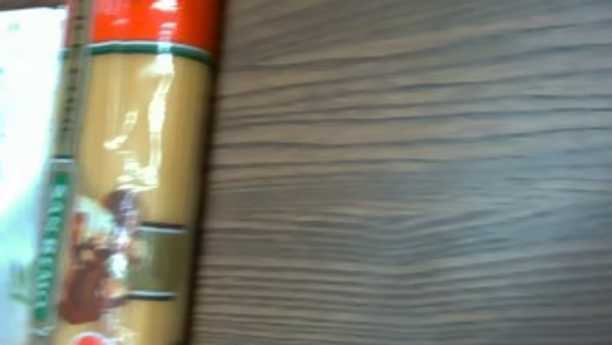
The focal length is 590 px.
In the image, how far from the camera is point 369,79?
246 mm

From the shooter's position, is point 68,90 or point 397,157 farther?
point 68,90

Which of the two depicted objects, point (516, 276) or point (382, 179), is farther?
point (382, 179)

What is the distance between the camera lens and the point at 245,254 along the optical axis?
26.2 cm

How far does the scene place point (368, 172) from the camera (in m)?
0.243

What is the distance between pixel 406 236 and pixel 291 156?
2.38 inches

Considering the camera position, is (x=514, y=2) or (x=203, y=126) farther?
(x=203, y=126)

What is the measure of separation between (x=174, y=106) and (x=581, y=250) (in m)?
0.169

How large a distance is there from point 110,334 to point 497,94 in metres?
0.183

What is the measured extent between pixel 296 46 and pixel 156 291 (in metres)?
0.121

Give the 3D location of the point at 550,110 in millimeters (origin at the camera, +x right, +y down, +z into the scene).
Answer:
(89, -23, 218)

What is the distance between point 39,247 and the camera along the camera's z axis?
0.274m

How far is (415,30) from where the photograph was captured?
24.0 centimetres

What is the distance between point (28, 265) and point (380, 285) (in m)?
0.181

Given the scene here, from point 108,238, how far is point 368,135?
117 mm

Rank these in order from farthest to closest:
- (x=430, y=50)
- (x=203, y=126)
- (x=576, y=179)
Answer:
(x=203, y=126)
(x=430, y=50)
(x=576, y=179)

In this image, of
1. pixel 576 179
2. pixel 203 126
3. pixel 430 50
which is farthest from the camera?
pixel 203 126

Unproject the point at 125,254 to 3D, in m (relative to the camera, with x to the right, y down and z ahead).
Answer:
(-0.076, 0.034, 0.247)

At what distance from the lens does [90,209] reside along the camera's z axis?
0.254 meters

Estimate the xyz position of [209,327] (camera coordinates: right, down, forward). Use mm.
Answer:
(-44, 70, 267)

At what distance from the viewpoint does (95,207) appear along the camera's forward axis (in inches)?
9.94

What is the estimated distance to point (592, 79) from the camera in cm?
21.3

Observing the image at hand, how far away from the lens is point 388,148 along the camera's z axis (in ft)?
0.789
